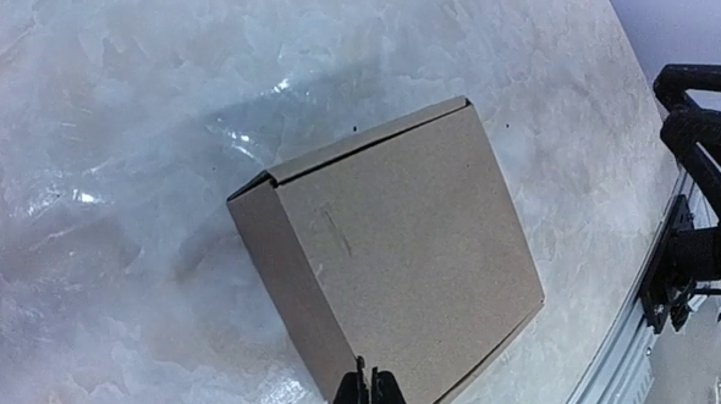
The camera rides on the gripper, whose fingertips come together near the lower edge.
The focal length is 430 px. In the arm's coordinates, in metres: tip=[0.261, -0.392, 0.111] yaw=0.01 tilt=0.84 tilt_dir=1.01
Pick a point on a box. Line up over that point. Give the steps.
Box: pixel (384, 239)
Spot straight below the gripper: (249, 333)
Error right in the image ≈ 0.032 m
Error up in the image ≈ 0.040 m
Image right, in the arm's axes = (cos(yaw), sin(yaw)) = (cos(0.01), sin(0.01)) = (1.000, 0.010)
Image up, in the arm's axes = (-sin(yaw), cos(yaw)) = (-0.010, 1.000)
Move = error right * image right + error up * image up = 0.032 * (1.000, 0.010) + 0.040 * (-0.010, 1.000) = (0.032, 0.040) m
Goal = tip + move = (0.261, -0.392) + (0.032, 0.040) = (0.293, -0.352) m
Distance to move = sqrt(0.032^2 + 0.040^2) = 0.051 m
Lined up already (within 0.02 m)? 0.051 >= 0.02, so no
